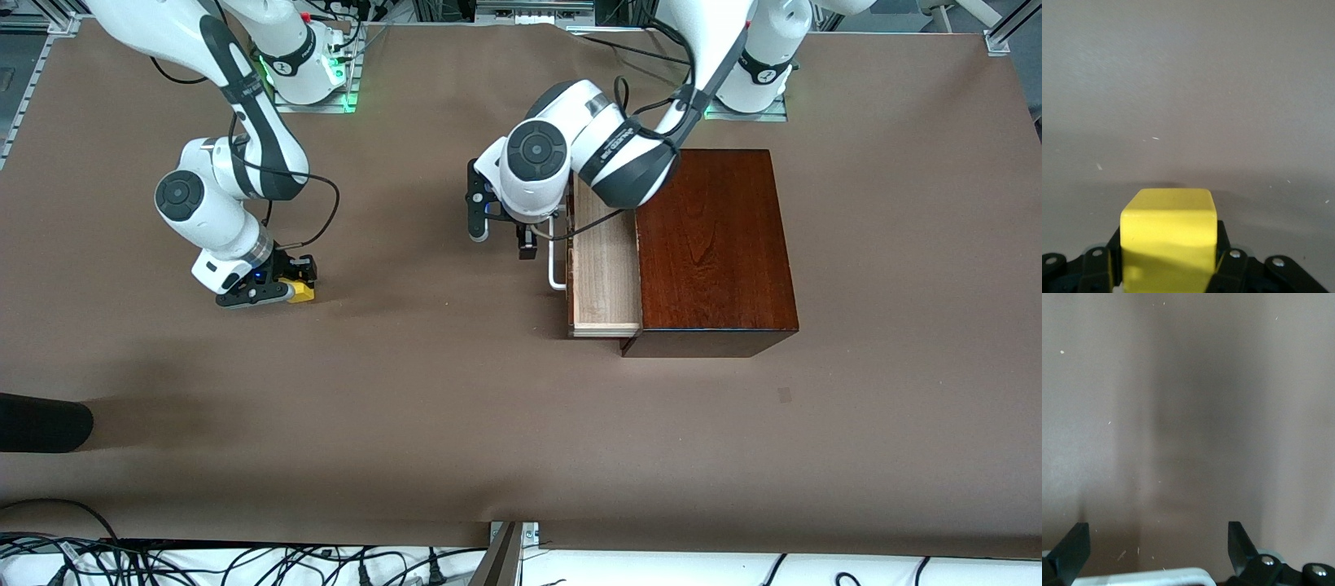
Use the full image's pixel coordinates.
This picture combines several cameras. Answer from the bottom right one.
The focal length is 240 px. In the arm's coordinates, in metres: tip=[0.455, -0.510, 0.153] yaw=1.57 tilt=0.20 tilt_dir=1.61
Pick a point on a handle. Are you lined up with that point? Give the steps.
Handle: at (1140, 577)
Going straight down, the gripper lands at: (1141, 478)
Offset right in the picture ≈ -0.012 m
Offset up in the picture ≈ -0.052 m
Picture right, in the arm's axes = (cos(yaw), sin(yaw)) = (cos(1.57), sin(1.57)) = (0.001, 1.000)
Picture up, in the arm's axes = (-sin(yaw), cos(yaw)) = (-1.000, 0.001)
Move = offset right · picture right + offset up · picture up = -0.012 · (0.001, 1.000) + (-0.052) · (-1.000, 0.001) = (0.052, -0.012) m
New position = tip + move = (0.455, -0.510) + (0.052, -0.012) = (0.507, -0.522) m
Distance to move = √(0.052² + (-0.012)²) = 0.053 m
Lined up (within 0.02 m)? 0.053 ≥ 0.02, so no
